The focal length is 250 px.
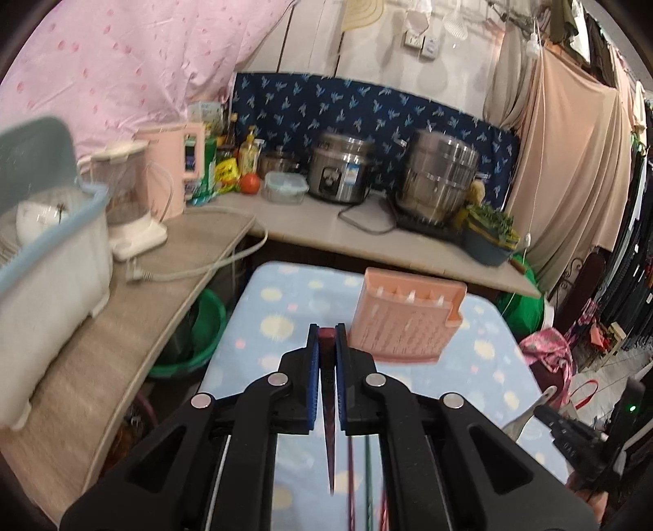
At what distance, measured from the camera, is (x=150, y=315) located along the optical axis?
309mm

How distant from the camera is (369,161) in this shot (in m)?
0.877

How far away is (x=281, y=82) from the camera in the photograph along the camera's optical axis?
90.8cm

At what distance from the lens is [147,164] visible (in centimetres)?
43.0

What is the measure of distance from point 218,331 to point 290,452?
0.428 meters

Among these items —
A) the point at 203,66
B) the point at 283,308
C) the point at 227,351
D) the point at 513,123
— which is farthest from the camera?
the point at 513,123

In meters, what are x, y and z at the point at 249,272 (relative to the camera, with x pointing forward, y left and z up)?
(0.861, 0.275, -0.027)

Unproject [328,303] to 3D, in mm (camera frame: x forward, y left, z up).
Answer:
(525, -3, -80)

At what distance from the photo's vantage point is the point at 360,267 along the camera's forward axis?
0.725 meters

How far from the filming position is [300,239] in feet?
2.181

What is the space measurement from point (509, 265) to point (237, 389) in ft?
3.518

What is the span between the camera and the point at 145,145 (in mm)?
373

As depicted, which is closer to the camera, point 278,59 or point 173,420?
point 173,420

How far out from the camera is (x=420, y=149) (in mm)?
754

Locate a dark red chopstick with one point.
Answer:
(329, 441)

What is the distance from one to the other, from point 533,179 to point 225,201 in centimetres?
135.9

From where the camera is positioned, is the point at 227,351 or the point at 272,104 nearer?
the point at 227,351

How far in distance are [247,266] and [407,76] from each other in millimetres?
1146
